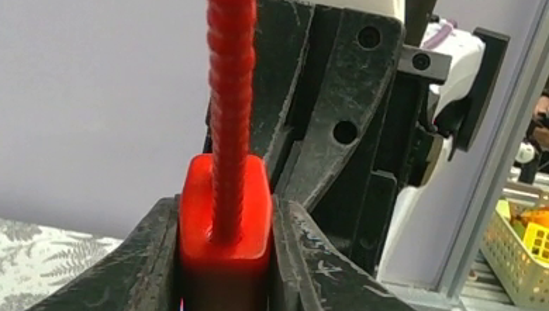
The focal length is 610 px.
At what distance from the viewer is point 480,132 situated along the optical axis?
80.7cm

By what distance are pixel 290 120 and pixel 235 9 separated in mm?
117

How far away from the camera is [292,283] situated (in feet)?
0.309

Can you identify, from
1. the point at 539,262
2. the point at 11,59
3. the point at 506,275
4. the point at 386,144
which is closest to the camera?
the point at 386,144

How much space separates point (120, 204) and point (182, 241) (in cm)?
73.5

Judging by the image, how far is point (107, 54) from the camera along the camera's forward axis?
74.3 centimetres

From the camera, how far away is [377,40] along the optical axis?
194 millimetres

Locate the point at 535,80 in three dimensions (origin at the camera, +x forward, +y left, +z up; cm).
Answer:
(76.8, -32.5, 9.4)

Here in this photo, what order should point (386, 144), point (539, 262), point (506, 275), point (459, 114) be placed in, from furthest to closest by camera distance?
point (506, 275), point (539, 262), point (459, 114), point (386, 144)

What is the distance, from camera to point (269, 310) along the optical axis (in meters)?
0.120

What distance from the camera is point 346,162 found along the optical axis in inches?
7.87

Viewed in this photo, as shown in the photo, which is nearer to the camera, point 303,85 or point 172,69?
point 303,85

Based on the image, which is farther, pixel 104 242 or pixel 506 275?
pixel 506 275

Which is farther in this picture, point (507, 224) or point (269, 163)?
point (507, 224)

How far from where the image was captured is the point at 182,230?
4.58 inches

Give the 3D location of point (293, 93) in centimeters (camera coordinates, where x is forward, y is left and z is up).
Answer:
(19.2, -0.6, 2.0)

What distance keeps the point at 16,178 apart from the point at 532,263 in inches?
28.42

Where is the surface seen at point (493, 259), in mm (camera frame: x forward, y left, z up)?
(971, -341, -162)

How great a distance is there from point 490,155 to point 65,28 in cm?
56.8

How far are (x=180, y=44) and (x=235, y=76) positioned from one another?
682 mm

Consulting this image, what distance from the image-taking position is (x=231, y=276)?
112 millimetres

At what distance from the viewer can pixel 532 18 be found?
2.466ft

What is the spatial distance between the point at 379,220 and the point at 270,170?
5.2 cm
